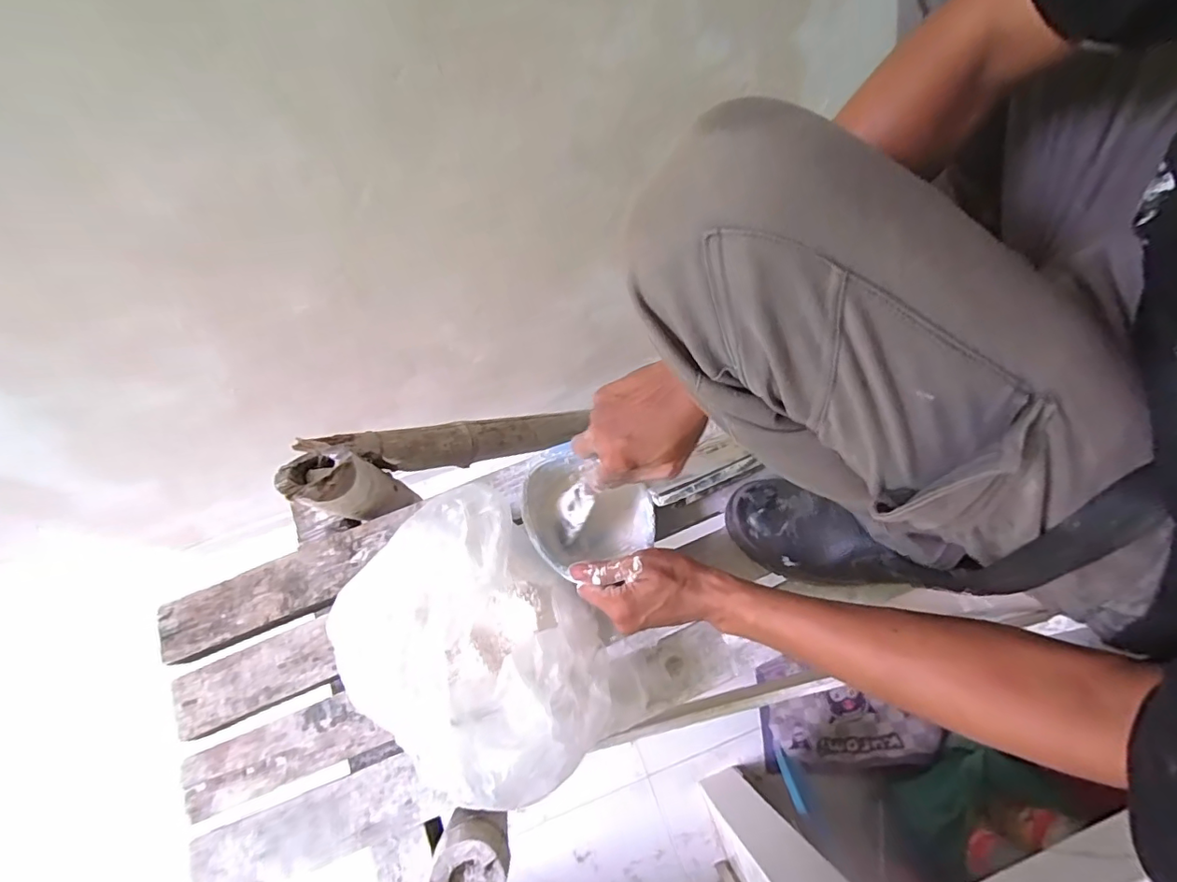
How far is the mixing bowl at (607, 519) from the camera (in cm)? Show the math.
Endpoints: (529, 538), (647, 489)
Physical size ≈ 13.2 cm
Size in pixels = √((647 - 529)² + (538 - 489)²) = 128 px
Focal length ≈ 520 px
Depth = focal length × physical size / size in pixels = 520 × 13.2 / 128 = 53.6 cm
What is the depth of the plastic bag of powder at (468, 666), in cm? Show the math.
Endpoints: (384, 545), (569, 777)
Physical size ≈ 26.3 cm
Size in pixels = √((569 - 384)² + (777 - 545)²) = 297 px
Depth = focal length × physical size / size in pixels = 520 × 26.3 / 297 = 46.0 cm
